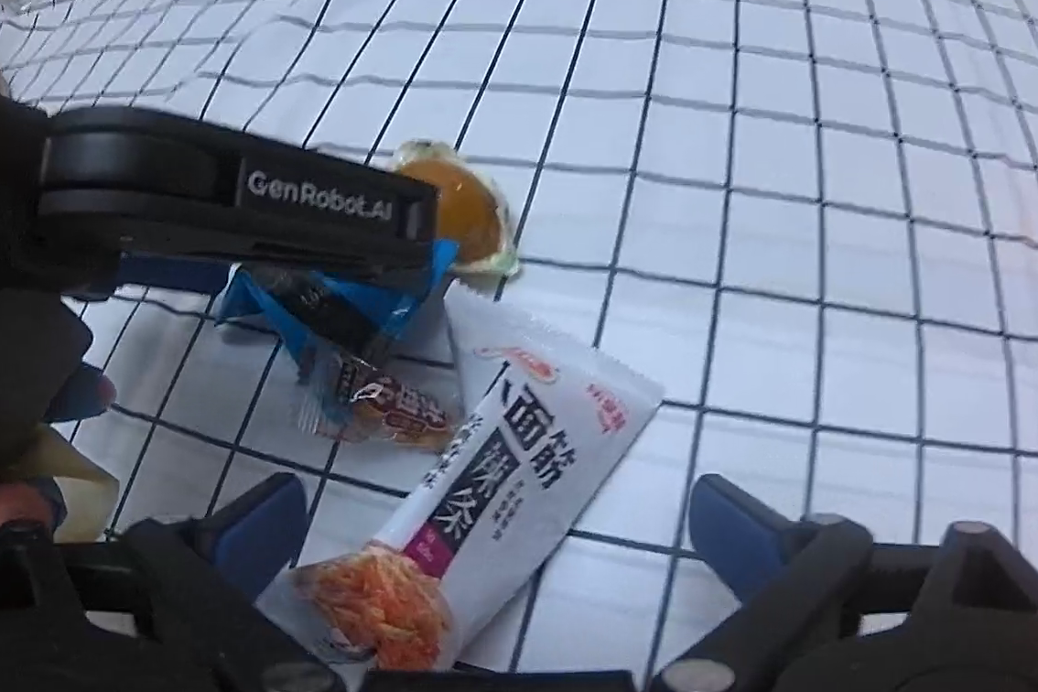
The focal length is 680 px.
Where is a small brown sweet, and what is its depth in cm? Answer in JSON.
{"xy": [466, 206], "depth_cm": 22.9}
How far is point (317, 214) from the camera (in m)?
0.134
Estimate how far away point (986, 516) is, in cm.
17.0
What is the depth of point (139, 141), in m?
0.105
